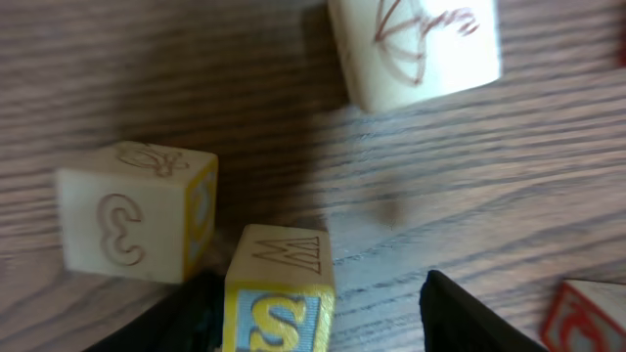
- Would you say the white teal-sided wooden cube @ (138, 187) is less than 4 cm from the gripper's fingertips? Answer in JSON.
- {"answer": false}
- Does the hand's line of travel pass the red block @ (583, 329) at a distance of 4 cm or less? Answer in JSON.
- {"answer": false}
- The white block @ (418, 45) on the left side of the tool? Answer in JSON.
- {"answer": false}
